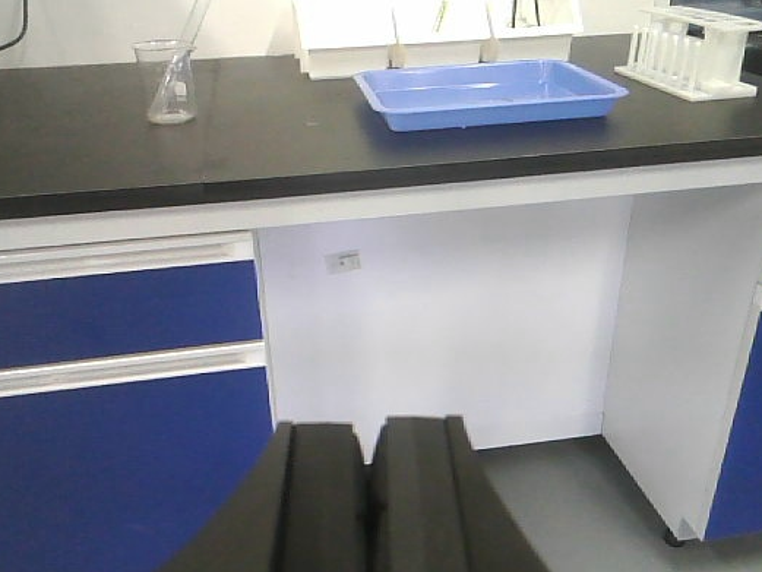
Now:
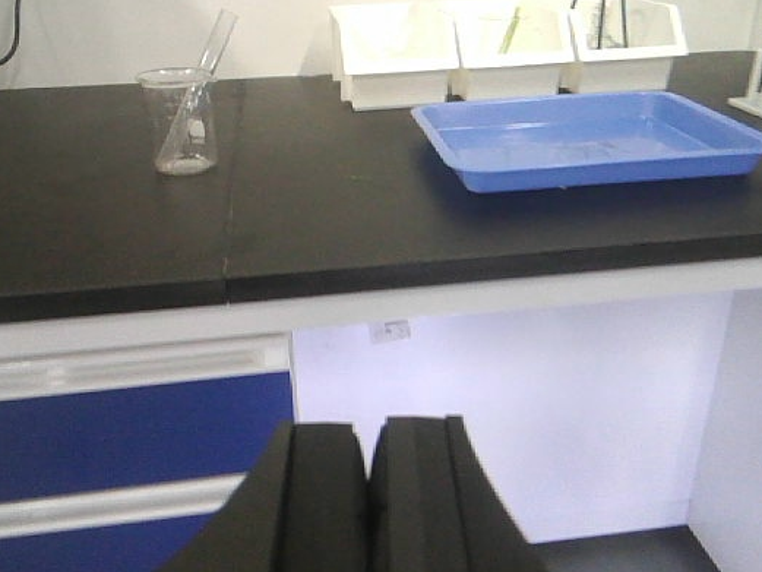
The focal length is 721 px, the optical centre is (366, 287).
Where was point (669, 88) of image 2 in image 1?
[568, 60]
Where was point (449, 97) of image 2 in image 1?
[389, 67]
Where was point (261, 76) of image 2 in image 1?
[234, 57]
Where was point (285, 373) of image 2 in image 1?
[250, 262]
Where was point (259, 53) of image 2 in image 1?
[232, 36]
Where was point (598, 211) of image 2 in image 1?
[486, 140]
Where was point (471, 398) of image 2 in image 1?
[415, 323]
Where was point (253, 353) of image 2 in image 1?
[225, 246]
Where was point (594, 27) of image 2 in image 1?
[511, 11]
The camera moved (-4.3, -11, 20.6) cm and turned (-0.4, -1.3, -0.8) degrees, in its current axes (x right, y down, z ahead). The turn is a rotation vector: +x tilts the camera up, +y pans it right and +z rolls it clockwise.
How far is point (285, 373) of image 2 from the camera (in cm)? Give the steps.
In image 1: (250, 262)
Lens distortion: small
Corrected for the turn = (250, 262) rotated by (0.4, 1.3, 0.8) degrees = (267, 256)
Disparity in y = 256 − 373 = -117 px
Pixels from centre = 256 − 287 = -31 px
Depth = (focal length × move down − pixels from centre × move ahead) ÷ disparity = (721 × (-11) − (-31) × 20.6) ÷ (-117) = (-7931 − (-638.6)) ÷ (-117) = -7292.4 ÷ (-117) = 62.3 cm
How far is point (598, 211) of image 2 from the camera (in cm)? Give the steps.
In image 1: (486, 140)
Lens distortion: small
Corrected for the turn = (486, 140) rotated by (0.4, 1.3, 0.8) degrees = (505, 136)
Disparity in x = 505 − 598 = -93 px
Pixels from centre = 505 − 366 = 139 px
Depth = (focal length × move right − pixels from centre × move ahead) ÷ disparity = (721 × (-4.3) − 139 × 20.6) ÷ (-93) = (-3100.3 − 2863.4) ÷ (-93) = -5963.7 ÷ (-93) = 64.1 cm
